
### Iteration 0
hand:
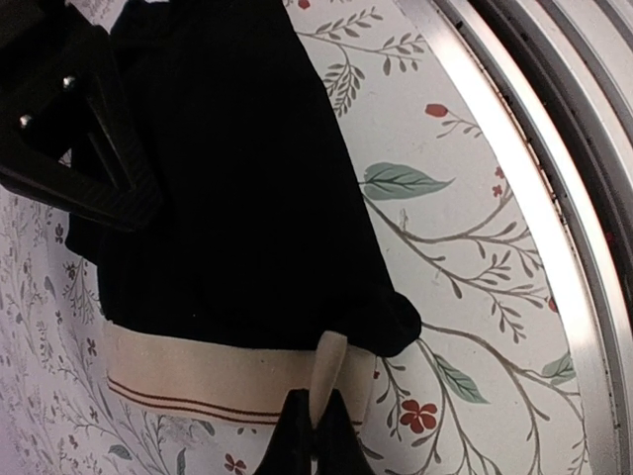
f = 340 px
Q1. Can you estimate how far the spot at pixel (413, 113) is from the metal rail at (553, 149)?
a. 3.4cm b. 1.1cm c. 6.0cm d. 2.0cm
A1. c.

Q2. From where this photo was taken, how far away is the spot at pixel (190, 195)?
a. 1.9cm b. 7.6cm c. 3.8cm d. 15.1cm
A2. d.

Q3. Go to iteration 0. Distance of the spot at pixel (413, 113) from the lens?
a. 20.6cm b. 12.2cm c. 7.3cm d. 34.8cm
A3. b.


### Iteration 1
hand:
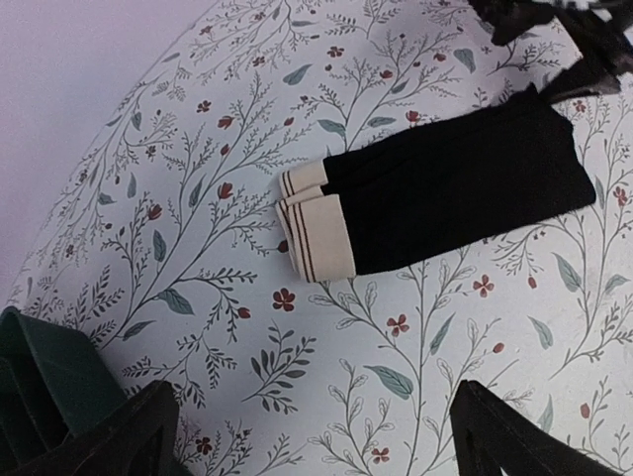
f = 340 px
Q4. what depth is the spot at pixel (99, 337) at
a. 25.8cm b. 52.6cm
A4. a.

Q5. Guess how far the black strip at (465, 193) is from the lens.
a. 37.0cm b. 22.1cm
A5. b.

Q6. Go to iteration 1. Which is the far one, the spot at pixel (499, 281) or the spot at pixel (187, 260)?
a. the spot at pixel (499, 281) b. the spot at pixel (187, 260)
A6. b.

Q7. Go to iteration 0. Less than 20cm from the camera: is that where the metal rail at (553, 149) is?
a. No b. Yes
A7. b.


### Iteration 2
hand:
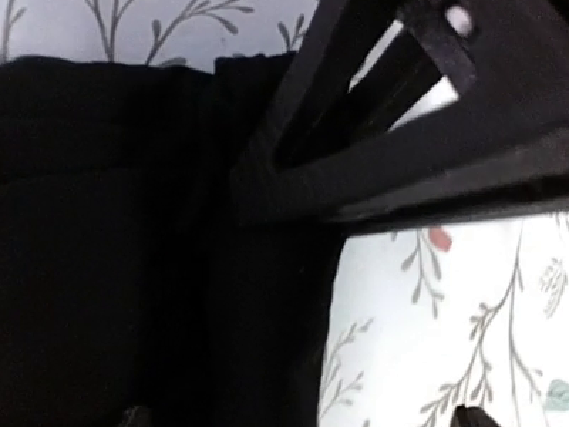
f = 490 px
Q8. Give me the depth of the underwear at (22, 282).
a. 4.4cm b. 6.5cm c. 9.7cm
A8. c.

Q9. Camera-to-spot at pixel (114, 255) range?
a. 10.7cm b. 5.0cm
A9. a.

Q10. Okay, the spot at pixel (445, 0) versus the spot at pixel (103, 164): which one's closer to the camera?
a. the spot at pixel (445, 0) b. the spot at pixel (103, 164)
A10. a.

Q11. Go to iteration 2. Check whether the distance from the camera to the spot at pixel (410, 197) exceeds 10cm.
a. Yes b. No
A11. b.


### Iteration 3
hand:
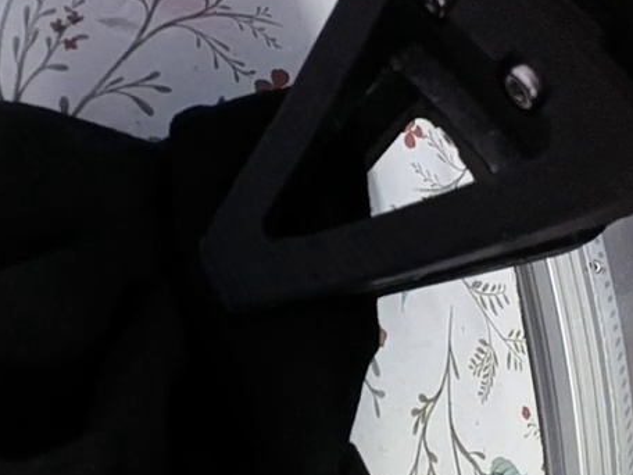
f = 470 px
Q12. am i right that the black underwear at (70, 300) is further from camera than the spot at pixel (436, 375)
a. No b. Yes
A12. a.

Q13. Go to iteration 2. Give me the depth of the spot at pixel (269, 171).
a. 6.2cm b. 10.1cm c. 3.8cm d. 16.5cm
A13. b.

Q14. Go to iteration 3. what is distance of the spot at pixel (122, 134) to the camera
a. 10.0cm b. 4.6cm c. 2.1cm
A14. a.

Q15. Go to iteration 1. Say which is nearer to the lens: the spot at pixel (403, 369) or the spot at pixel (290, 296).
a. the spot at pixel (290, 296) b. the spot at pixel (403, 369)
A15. b.

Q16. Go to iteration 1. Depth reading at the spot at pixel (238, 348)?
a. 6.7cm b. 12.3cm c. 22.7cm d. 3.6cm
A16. c.

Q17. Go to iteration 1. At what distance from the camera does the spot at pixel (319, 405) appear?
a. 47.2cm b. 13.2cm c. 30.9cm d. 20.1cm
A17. d.

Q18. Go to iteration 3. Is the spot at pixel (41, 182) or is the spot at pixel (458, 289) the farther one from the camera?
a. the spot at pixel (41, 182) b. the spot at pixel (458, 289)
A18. b.

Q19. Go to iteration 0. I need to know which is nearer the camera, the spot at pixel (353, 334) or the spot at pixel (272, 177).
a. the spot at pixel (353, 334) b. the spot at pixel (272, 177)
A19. a.

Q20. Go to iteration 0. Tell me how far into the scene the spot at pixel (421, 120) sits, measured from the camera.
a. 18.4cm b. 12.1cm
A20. b.

